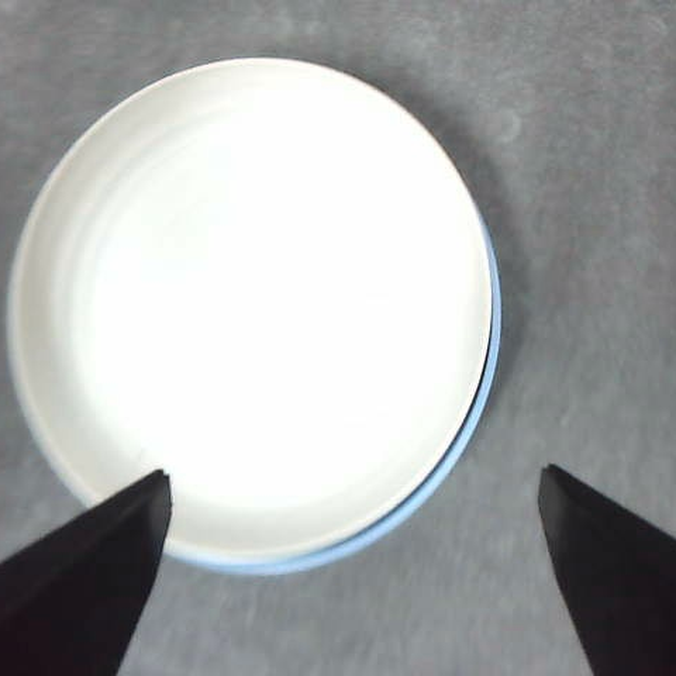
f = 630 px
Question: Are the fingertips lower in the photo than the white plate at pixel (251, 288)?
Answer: Yes.

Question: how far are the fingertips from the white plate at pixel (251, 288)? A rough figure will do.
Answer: The gap is 19 cm.

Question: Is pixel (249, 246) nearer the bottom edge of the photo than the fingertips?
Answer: No.

